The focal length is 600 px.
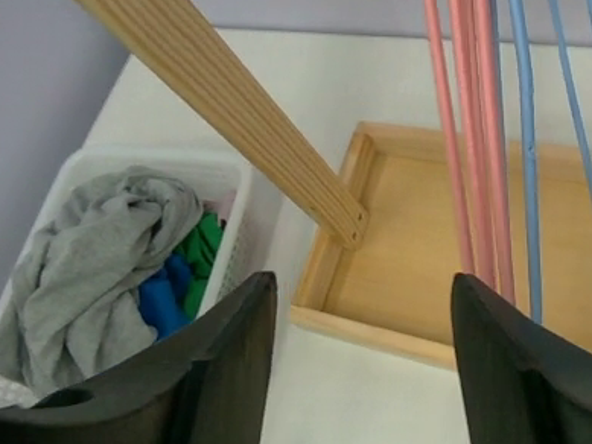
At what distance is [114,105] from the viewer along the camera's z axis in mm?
920

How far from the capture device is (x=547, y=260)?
571 mm

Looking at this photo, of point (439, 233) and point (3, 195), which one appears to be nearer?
point (439, 233)

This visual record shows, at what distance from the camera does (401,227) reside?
65.0cm

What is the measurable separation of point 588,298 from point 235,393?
525 mm

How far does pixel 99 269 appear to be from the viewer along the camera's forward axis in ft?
1.89

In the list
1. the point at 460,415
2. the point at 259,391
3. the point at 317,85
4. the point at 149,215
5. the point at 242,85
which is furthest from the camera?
the point at 317,85

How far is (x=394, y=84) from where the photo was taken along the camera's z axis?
73.8 centimetres

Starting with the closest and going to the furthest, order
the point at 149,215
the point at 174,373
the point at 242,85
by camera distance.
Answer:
the point at 174,373, the point at 242,85, the point at 149,215

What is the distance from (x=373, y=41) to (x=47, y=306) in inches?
19.67

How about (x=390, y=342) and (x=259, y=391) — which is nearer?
(x=259, y=391)

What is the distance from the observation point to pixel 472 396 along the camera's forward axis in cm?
11.7

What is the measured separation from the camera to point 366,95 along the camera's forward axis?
29.49 inches

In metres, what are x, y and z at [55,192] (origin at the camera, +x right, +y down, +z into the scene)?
(-0.279, -0.035, 0.734)

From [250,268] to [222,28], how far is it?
0.42 meters

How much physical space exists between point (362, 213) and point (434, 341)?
160 mm

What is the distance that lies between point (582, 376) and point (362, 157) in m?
0.60

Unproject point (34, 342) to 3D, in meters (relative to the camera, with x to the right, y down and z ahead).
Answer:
(-0.235, 0.109, 0.571)

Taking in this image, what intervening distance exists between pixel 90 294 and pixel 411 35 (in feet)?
1.62

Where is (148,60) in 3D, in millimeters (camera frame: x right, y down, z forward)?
(-84, -94, 354)

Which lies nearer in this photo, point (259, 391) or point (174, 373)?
point (174, 373)

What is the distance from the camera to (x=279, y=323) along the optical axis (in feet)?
2.19

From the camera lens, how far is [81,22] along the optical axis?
36.45 inches
